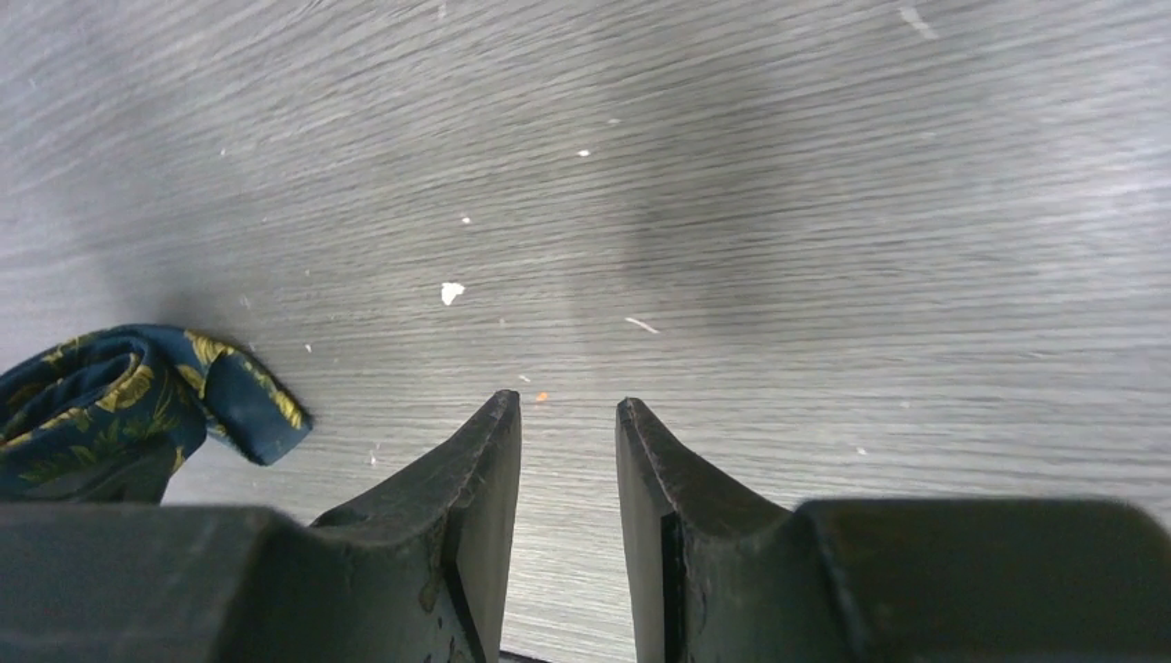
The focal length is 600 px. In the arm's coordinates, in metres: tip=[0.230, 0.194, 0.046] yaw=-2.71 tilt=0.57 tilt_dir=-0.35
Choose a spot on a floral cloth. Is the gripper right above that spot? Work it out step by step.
Floral cloth: pixel (111, 401)
Spot straight below the gripper: (620, 344)
Offset right in the image ≈ -0.195 m
Offset up in the image ≈ -0.046 m
Image right, in the arm's axes = (cos(yaw), sin(yaw)) = (cos(-2.71), sin(-2.71)) = (-0.908, -0.418)
Image up, in the arm's axes = (-sin(yaw), cos(yaw)) = (0.418, -0.908)
Move = offset right × image right + offset up × image up = -0.195 × (-0.908, -0.418) + (-0.046) × (0.418, -0.908) = (0.158, 0.123) m
Goal = tip + move = (0.230, 0.194) + (0.158, 0.123) = (0.388, 0.317) m
Length of the move = √(0.158² + 0.123²) = 0.200 m
Lined up (within 0.02 m)? 0.200 ≥ 0.02, so no
